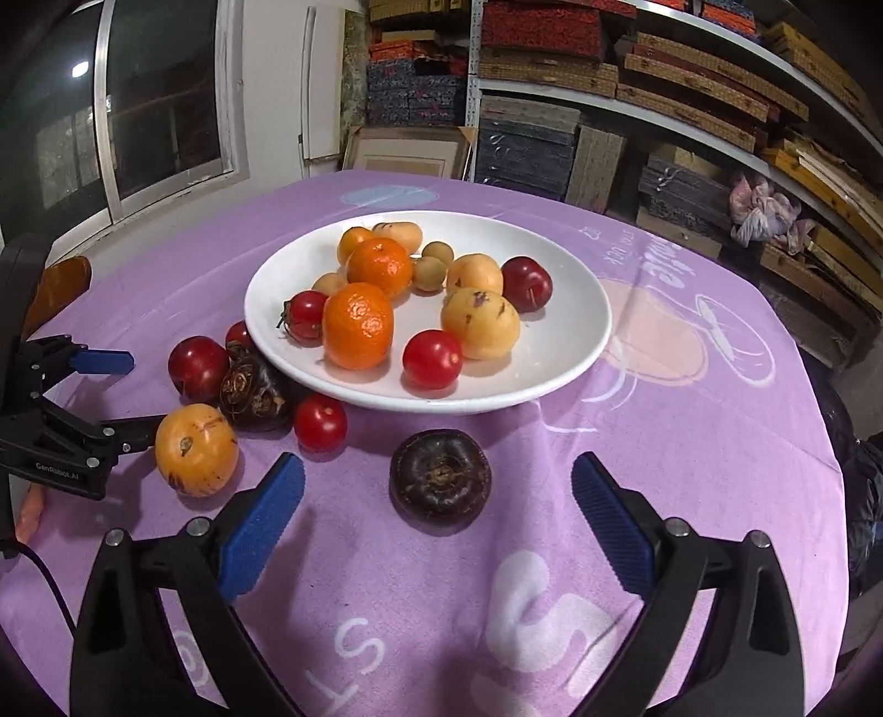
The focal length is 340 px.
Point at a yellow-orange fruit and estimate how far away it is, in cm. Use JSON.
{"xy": [195, 448], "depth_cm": 11.7}
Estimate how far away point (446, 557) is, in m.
0.125
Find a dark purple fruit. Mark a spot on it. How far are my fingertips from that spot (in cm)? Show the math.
Where the fingertips would meet: pixel (440, 456), depth ≈ 12.9 cm
Dark purple fruit: pixel (440, 475), depth ≈ 13.1 cm
Forward = object depth - fingertip depth = 13.1 - 12.9 = 0.2 cm
Right of the fingertips ≈ 0.0 cm
Down from the fingertips ≈ 0.8 cm
Total distance = √(forward² + right² + down²) = √(0.2² + 0.0² + 0.8²) = 0.8 cm
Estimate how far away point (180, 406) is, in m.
0.173
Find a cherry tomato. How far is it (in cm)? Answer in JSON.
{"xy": [319, 422], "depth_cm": 14.8}
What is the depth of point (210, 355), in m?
0.165
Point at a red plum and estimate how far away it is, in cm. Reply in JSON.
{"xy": [197, 368], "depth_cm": 15.8}
